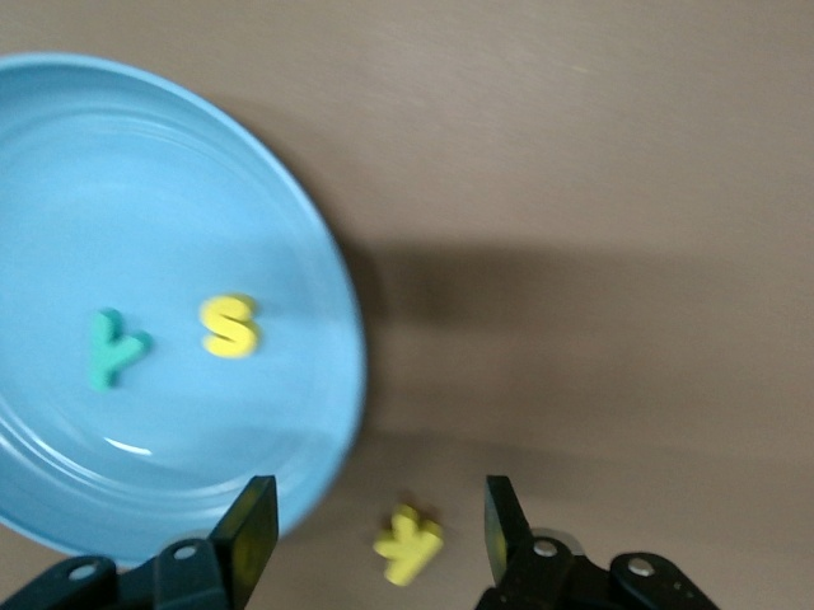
(1) How far would the fingers have to move in a straight line to touch the blue plate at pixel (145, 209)?
[A] 11.6 in [B] 16.9 in [C] 7.9 in [D] 5.4 in
Solution: [D]
